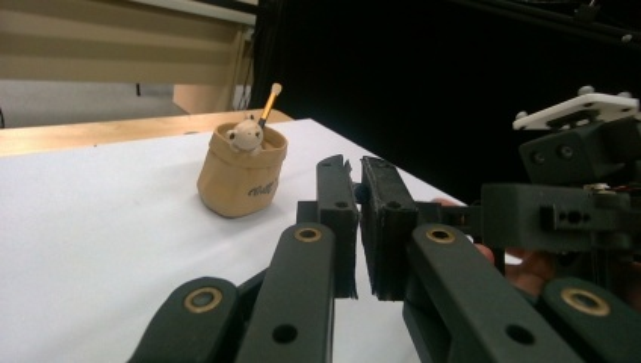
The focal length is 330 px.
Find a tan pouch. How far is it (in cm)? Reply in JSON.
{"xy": [236, 185], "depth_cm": 31.2}
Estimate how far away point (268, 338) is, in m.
0.048
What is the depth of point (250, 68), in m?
1.875
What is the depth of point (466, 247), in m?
0.070
